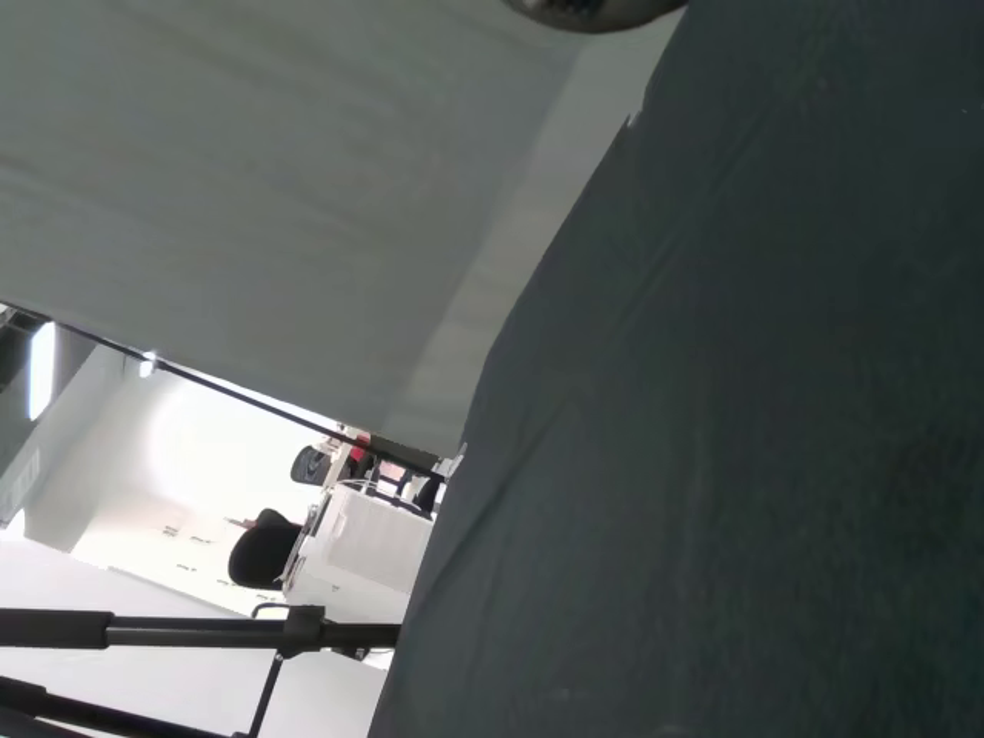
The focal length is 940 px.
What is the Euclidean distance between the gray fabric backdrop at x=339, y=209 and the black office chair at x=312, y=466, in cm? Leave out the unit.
492.0
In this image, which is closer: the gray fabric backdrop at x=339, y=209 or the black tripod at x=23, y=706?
black tripod
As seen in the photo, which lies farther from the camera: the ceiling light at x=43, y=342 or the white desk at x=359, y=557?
ceiling light
